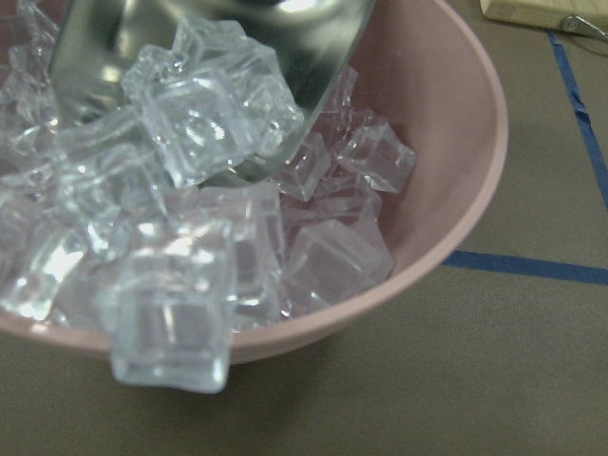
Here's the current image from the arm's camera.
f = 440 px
Q: If I'm looking through this camera, how far away is the point at (592, 174) in centimeters? Number only.
A: 28.2
Q: How far do you reckon the point at (85, 293) is from the point at (490, 69) in centimeters? Number only.
A: 15.2
Q: From where this photo was taken, how far away is the point at (513, 268) in centimeters? Number only.
A: 23.8
Q: Where along the depth axis is the point at (490, 69), counting from the camera in centimeters? Number only.
A: 16.1
Q: Check if the point at (173, 299) is closer to camera than the point at (549, 323).
A: yes
Q: Report the depth value at the point at (85, 293). In centimeters, please. Number only.
A: 11.4
Q: Guess how far the point at (442, 339) is from the lens. In centimeters, please. Number only.
A: 21.2
Q: How long would a straight line from the point at (592, 174) to the point at (513, 268) be in centimeters? Number only.
A: 10.1
